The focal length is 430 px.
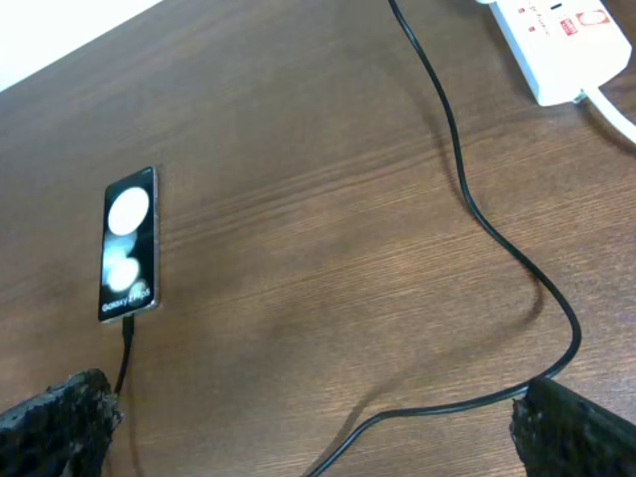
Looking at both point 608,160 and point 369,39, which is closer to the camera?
point 608,160

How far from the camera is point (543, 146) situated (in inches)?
12.81

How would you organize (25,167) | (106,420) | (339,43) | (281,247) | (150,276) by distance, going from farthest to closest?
(25,167)
(339,43)
(150,276)
(281,247)
(106,420)

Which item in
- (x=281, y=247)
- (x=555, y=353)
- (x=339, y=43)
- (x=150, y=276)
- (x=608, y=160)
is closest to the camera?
(x=555, y=353)

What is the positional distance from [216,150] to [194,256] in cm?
12.2

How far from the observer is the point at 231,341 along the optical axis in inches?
14.40

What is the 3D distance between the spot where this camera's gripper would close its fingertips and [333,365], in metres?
0.24

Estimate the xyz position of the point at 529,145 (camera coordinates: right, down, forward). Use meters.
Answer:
(0.163, -0.072, 0.330)

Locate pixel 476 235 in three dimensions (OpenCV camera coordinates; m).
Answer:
(0.118, -0.002, 0.320)

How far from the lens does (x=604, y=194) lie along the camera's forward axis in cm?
29.6

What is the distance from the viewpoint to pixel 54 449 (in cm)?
7.7

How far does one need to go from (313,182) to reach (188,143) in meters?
0.18

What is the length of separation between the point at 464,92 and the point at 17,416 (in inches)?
15.04

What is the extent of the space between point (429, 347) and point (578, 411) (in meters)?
0.23

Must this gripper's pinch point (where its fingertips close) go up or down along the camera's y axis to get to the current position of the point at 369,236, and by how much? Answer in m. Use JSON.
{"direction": "up", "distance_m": 0.036}

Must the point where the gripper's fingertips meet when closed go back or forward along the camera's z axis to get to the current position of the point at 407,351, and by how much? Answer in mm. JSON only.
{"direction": "forward", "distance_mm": 213}

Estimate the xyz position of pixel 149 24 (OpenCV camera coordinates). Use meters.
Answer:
(-0.247, -0.314, 0.626)

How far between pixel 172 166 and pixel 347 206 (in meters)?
0.23

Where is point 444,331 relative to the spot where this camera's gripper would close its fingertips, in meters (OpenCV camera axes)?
(0.089, 0.031, 0.208)

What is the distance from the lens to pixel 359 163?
384 mm

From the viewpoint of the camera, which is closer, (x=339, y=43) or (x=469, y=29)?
(x=469, y=29)

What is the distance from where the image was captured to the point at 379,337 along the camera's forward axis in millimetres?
319

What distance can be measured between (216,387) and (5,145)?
1.854 feet

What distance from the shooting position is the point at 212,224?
425 mm

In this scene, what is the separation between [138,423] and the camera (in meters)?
0.37

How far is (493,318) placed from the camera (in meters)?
0.29

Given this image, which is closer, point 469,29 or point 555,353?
point 555,353
